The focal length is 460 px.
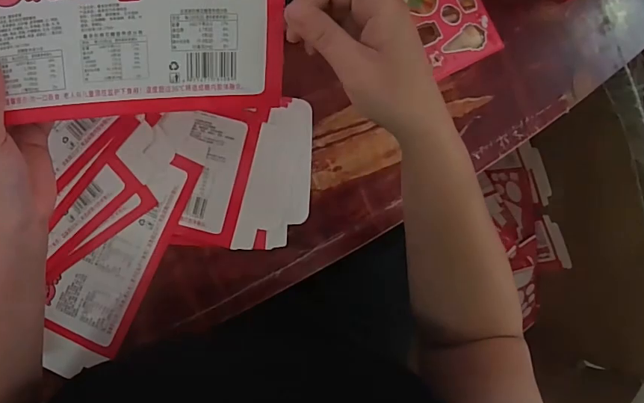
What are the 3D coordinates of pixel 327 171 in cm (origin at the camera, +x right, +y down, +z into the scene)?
(0.5, -2.8, 44.6)

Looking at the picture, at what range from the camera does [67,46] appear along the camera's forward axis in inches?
9.31

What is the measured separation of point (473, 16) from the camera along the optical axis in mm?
443

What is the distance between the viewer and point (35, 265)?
26.0cm

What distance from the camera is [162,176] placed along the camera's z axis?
395 millimetres

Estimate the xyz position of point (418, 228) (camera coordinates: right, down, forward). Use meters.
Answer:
(0.073, 0.019, 0.342)

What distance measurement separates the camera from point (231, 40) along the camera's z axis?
0.27m

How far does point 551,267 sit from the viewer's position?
3.527 ft

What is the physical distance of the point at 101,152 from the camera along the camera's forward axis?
37.5cm

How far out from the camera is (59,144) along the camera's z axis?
1.179ft

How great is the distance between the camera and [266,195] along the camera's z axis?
1.393 feet
